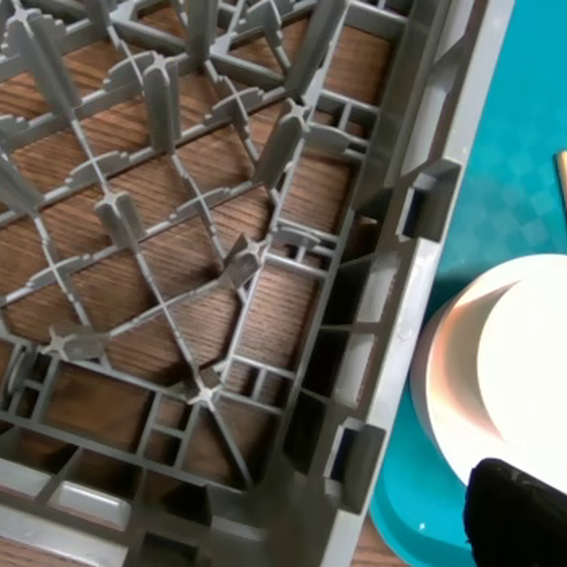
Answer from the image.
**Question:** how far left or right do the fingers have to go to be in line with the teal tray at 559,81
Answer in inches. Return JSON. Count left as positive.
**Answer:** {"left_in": -7.6}

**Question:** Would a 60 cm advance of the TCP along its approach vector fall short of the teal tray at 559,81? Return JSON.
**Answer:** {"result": false}

